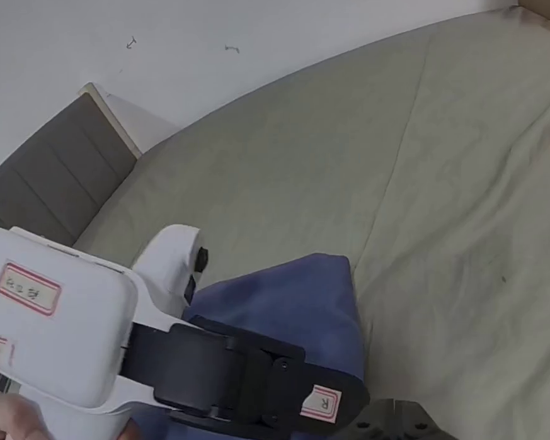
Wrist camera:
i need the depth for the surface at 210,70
Approximately 1.225 meters.
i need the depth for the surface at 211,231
Approximately 0.544 meters.
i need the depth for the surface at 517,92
Approximately 0.414 meters.
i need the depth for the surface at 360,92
Approximately 0.682 meters.
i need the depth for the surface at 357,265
Approximately 0.327 meters.
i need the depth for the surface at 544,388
Approximately 0.158 meters.
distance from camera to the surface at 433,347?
The camera is 0.227 meters from the surface at 433,347.
